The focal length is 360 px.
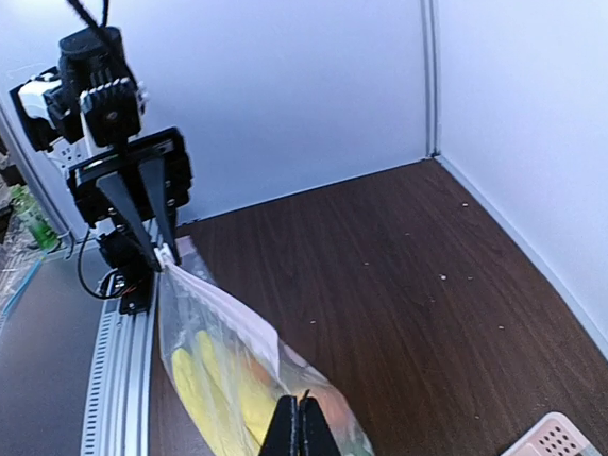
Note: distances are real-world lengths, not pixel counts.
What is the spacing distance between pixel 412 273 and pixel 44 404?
28.44 inches

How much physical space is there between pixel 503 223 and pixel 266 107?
56.1cm

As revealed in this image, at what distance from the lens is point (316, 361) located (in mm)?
515

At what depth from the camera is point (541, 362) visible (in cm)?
42.9

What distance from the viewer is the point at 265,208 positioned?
82.5 centimetres

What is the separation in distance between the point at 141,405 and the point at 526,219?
0.759 meters

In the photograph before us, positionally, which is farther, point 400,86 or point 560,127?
point 400,86

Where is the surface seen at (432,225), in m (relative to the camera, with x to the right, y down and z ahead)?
(0.256, -0.004, 0.691)

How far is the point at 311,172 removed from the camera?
886mm

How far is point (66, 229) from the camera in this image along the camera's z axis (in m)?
0.825

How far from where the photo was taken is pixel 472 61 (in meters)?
0.630

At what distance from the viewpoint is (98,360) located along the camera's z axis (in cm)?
56.0

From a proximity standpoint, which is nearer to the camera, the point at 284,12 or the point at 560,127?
the point at 560,127

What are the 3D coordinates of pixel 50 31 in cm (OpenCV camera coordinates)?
(-51.5, -39.8, 53.0)

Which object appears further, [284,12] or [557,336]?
[284,12]

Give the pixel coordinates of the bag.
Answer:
[218,361]

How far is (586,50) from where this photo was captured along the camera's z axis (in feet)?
1.150

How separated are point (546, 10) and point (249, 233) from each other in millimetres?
705
